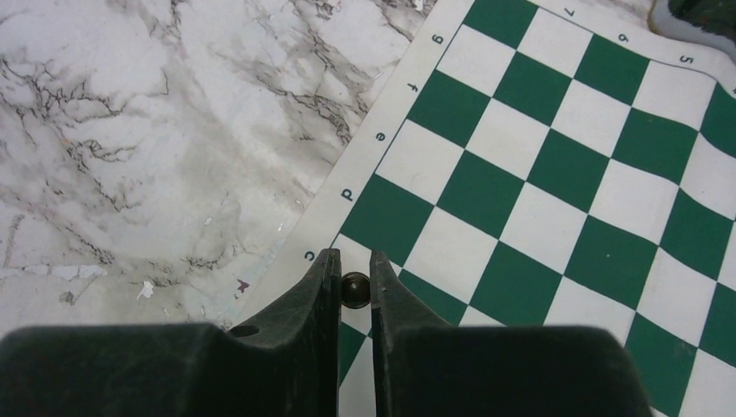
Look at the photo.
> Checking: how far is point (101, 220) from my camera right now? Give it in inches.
Its depth is about 8 inches.
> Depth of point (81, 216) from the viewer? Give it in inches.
8 inches from the camera.
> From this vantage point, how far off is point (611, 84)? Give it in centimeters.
Depth: 22 centimeters.
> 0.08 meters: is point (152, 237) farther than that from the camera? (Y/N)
Y
